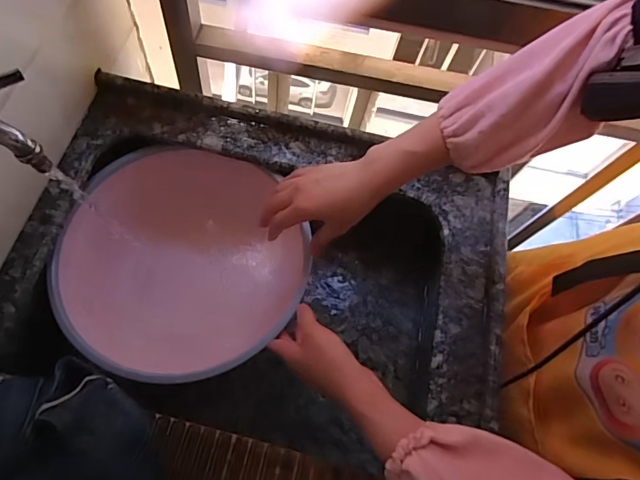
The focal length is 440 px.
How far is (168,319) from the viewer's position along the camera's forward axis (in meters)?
0.616

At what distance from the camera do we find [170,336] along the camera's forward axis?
605 mm

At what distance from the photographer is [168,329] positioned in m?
0.608

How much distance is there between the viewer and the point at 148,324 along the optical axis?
60.3 centimetres

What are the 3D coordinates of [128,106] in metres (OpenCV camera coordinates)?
(-0.264, -0.185, 0.584)

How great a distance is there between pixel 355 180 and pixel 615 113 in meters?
0.211

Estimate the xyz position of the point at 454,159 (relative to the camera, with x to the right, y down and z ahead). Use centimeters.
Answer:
(12.2, -7.3, 41.2)

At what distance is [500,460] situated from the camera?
32.6cm

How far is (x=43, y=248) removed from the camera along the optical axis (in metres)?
0.494

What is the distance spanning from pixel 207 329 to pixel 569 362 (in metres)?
0.444

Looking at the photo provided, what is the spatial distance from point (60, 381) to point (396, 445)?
283 millimetres

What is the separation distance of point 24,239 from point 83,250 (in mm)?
105

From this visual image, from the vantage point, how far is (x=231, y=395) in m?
0.608

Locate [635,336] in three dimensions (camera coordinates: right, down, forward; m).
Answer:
(0.262, 0.081, 0.389)

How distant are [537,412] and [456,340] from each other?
115 millimetres

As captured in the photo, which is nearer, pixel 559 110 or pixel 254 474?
pixel 559 110

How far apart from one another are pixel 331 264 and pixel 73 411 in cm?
42.4

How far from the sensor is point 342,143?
0.588 metres

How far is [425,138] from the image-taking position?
0.413 m

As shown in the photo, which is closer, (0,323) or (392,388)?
(0,323)

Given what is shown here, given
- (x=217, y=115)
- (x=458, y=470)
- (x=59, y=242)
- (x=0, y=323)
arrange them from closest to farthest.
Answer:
(x=458, y=470), (x=0, y=323), (x=59, y=242), (x=217, y=115)

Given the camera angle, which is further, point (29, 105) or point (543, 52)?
point (29, 105)

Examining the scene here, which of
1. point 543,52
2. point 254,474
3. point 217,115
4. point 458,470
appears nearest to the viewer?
point 458,470
